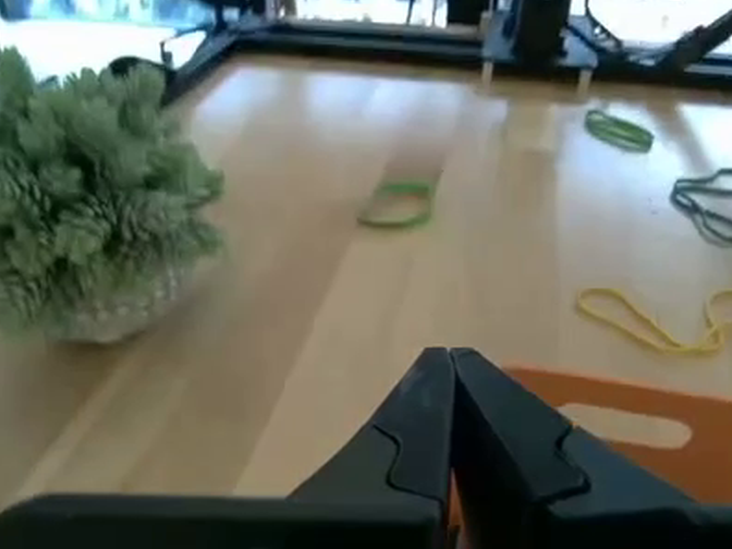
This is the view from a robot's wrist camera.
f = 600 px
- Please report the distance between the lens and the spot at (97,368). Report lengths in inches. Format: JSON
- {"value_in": 12.7}
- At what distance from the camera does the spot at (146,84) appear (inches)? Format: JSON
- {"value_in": 12.1}
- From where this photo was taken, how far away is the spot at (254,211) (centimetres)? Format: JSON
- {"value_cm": 44.9}
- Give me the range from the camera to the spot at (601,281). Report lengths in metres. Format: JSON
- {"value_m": 0.379}
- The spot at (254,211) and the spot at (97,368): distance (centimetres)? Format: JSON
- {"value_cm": 17.0}
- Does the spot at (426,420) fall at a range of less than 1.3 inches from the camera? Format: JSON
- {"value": false}
